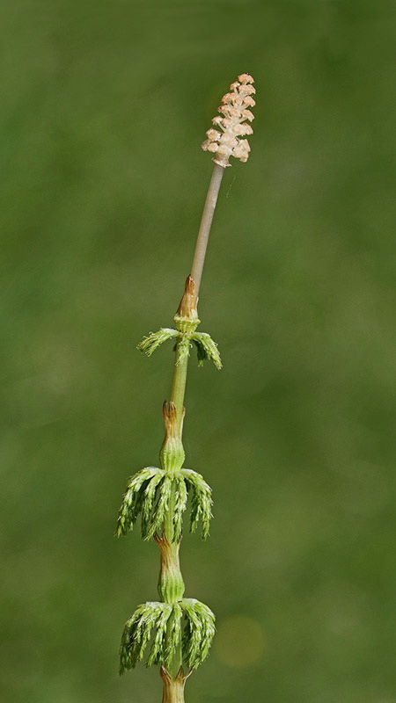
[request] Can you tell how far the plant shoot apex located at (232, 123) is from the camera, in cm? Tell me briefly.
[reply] It's roughly 29.1cm from the lens.
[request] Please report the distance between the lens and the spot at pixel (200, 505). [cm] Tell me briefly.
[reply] It's roughly 30.1cm from the lens.
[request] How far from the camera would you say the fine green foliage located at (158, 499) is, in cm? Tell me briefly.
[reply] I'd say 29.8cm.
